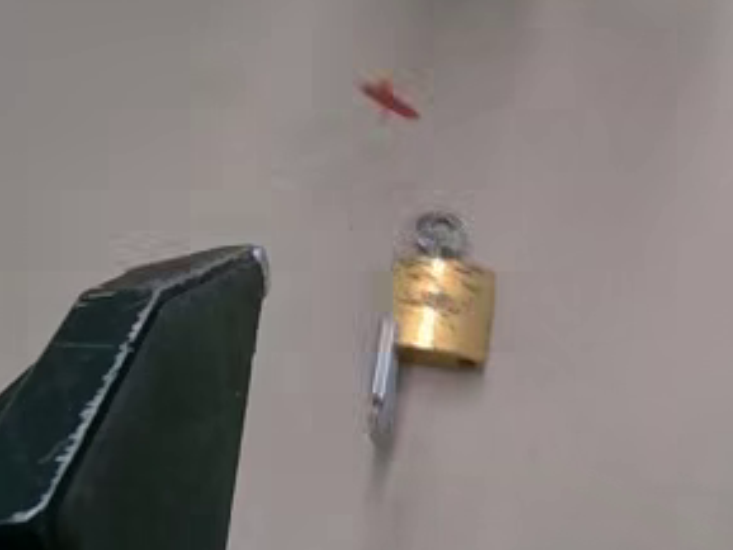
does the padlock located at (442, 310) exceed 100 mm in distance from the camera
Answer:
Yes.
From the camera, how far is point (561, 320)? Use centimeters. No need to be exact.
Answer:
Approximately 23 cm.
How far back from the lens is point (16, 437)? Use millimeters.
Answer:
Approximately 67 mm.
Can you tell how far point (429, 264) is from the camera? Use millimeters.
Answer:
Approximately 228 mm.
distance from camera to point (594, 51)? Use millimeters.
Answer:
Approximately 267 mm.
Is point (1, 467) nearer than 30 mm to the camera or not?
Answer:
No.
